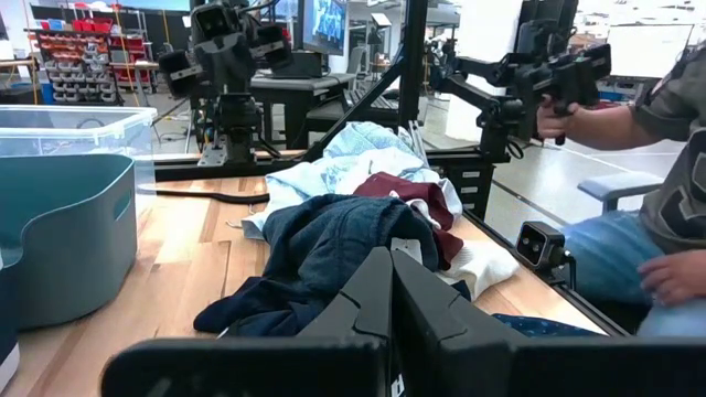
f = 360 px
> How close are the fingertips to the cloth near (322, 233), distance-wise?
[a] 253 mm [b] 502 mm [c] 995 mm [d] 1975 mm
[a]
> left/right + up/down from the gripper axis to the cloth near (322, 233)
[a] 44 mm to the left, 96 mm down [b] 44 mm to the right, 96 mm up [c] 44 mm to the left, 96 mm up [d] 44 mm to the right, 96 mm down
[a]
